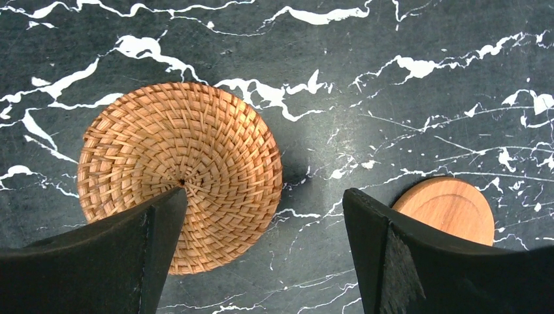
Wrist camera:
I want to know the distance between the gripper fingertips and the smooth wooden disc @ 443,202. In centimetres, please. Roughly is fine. My estimate: 13 cm.
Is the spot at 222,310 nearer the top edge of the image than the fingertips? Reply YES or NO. NO.
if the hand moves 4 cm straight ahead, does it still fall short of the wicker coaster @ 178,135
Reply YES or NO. NO.
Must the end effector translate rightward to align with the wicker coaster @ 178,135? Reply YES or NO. NO.
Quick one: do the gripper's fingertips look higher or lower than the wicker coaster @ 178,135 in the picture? In the picture, the gripper's fingertips appear lower than the wicker coaster @ 178,135.
